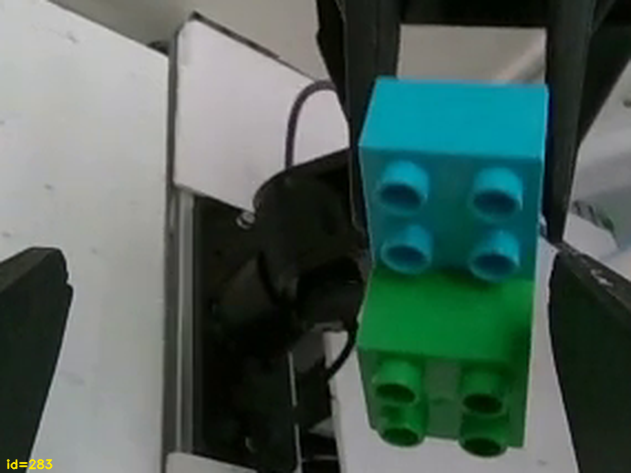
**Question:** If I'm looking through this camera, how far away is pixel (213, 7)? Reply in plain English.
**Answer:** The distance between the lens and pixel (213, 7) is 0.760 m.

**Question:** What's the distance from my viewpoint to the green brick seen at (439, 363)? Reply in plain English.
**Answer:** The green brick seen at (439, 363) is at a depth of 0.158 m.

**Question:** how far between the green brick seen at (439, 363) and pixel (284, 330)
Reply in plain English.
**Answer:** From the green brick seen at (439, 363) to pixel (284, 330) it is 0.389 m.

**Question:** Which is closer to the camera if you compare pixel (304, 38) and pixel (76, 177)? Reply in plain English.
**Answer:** Of the two, pixel (304, 38) and pixel (76, 177), the one nearest the camera is pixel (76, 177).

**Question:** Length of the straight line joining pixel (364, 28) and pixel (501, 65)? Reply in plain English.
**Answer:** Measured in 3D, the distance from pixel (364, 28) to pixel (501, 65) is 0.670 m.

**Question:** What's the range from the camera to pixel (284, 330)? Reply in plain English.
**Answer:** The distance from the camera to pixel (284, 330) is 0.543 m.

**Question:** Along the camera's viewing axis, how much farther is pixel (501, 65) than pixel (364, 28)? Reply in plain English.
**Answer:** Along the viewing axis, pixel (501, 65) lies beyond pixel (364, 28) by 0.638 m.

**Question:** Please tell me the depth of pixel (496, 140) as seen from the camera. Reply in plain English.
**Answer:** Pixel (496, 140) appears at a camera distance of 0.148 m.

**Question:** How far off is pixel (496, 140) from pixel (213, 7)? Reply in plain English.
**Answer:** Measured in 3D, the distance from pixel (213, 7) to pixel (496, 140) is 0.652 m.

